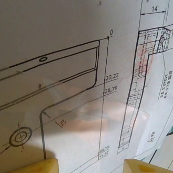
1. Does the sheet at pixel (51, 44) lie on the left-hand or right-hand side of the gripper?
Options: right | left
left
